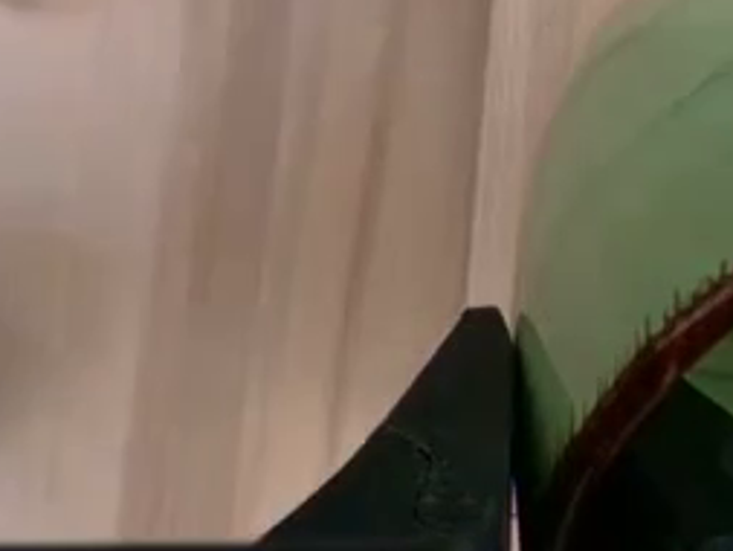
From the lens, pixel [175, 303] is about 24.3 centimetres away.
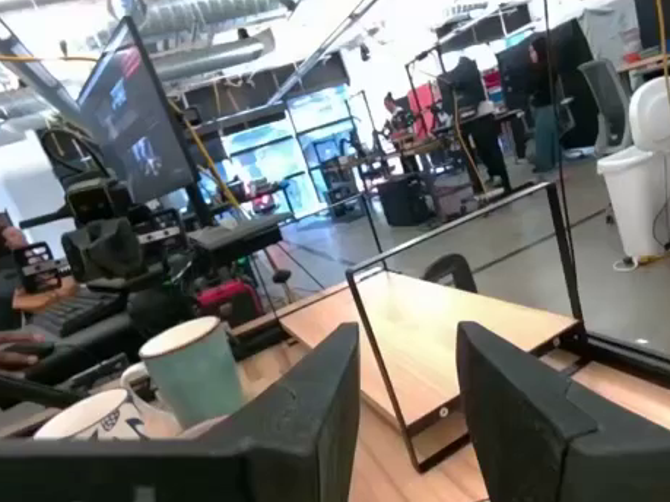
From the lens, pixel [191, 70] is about 465.7 centimetres away.
